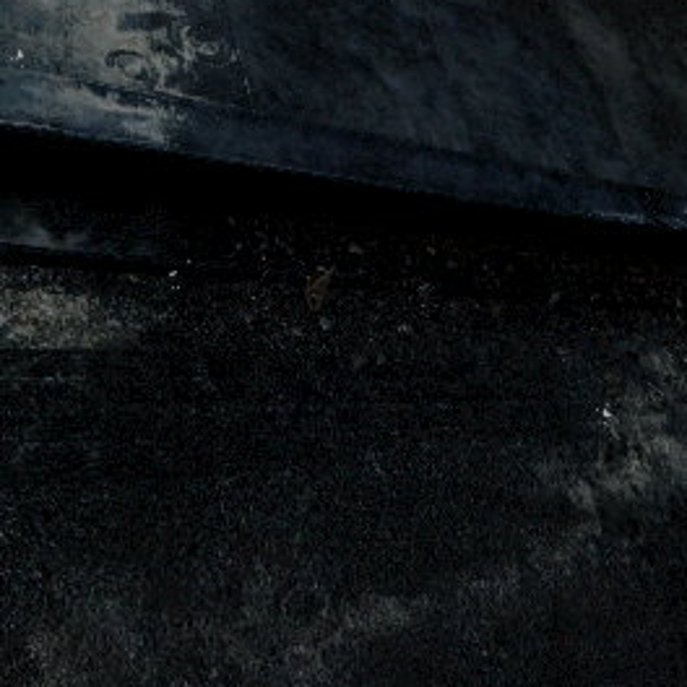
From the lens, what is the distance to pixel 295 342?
12.0ft

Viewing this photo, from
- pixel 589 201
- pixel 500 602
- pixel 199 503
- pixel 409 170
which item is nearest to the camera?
pixel 199 503

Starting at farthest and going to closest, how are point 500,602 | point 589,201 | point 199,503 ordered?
point 589,201
point 500,602
point 199,503

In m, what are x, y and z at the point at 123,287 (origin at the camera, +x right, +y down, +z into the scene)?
(-0.84, -0.21, 3.47)

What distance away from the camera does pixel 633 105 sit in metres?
5.57

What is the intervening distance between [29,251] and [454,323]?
190 centimetres

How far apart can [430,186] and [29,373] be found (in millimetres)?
2044

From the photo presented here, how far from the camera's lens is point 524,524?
3621 mm

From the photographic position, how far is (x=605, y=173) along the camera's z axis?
4.96 metres

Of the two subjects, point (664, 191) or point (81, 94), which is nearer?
point (81, 94)

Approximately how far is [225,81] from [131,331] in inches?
51.5

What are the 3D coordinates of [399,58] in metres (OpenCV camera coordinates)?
(0.33, -1.54, 4.65)

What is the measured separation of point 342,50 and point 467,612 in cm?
290

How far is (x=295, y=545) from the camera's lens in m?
3.14

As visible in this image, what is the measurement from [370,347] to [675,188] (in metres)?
2.68

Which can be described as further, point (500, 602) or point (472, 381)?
point (472, 381)

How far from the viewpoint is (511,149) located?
4.66m

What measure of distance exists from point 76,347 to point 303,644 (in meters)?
1.37

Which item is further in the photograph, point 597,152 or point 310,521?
point 597,152

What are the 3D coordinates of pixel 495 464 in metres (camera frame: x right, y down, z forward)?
(0.71, 0.56, 3.74)

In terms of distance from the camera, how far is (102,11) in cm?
386

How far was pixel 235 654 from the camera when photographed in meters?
2.84

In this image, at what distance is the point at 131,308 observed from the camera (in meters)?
3.43
